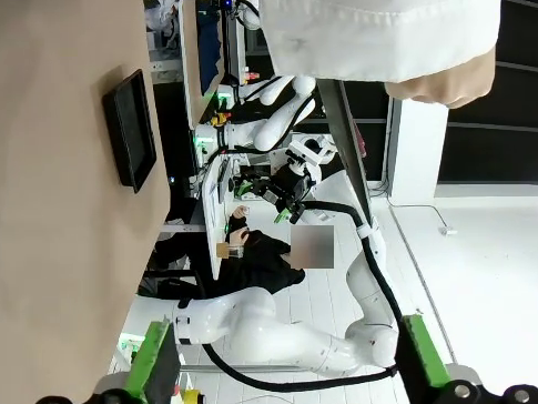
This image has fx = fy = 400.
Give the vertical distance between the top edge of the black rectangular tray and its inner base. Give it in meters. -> 0.018 meters.
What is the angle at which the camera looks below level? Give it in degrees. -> 2 deg.
